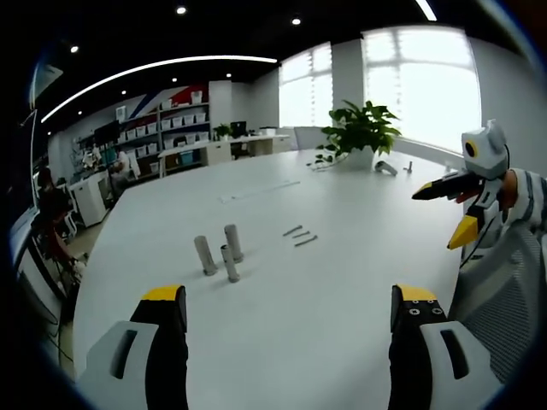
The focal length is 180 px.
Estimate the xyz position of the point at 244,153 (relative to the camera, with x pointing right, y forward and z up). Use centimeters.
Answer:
(-96.8, 408.3, 134.0)

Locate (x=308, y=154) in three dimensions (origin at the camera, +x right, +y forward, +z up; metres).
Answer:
(0.165, 1.232, 0.393)

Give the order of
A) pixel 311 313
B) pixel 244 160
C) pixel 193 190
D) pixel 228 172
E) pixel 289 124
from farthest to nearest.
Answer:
1. pixel 289 124
2. pixel 244 160
3. pixel 228 172
4. pixel 193 190
5. pixel 311 313

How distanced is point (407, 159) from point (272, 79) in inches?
170.40

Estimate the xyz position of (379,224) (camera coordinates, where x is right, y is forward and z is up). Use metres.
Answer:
(0.224, 0.388, -0.034)

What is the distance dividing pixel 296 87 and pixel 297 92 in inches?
5.82

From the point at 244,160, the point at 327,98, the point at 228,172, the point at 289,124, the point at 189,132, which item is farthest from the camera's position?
the point at 189,132

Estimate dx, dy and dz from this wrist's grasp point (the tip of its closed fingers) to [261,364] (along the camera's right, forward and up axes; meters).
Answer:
(-0.029, 0.024, -0.106)

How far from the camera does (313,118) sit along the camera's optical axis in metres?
3.320

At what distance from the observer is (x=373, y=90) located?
6.747ft

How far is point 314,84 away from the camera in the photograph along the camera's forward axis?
2.964m

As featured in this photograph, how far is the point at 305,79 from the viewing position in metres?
3.103

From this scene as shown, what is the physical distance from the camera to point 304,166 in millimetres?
879

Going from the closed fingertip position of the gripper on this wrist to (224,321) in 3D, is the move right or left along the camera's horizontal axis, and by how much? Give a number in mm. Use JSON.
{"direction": "left", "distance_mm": 81}

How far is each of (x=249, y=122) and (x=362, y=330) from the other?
20.411 ft

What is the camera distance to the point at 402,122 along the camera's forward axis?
6.273 ft

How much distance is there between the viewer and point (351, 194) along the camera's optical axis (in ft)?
1.810

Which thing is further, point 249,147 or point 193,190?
point 249,147

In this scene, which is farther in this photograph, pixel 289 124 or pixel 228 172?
pixel 289 124

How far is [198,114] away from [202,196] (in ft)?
16.500

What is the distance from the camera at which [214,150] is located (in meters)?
2.658

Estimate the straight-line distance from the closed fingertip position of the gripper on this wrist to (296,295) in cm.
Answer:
13.0

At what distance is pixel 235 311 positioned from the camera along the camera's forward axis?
0.204 metres

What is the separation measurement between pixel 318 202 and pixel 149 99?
6019mm

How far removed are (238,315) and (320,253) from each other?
0.175 metres

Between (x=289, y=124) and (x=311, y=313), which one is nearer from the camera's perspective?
(x=311, y=313)

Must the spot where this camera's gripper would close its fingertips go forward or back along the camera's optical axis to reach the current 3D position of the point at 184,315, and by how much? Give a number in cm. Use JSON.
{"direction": "back", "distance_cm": 3.5}
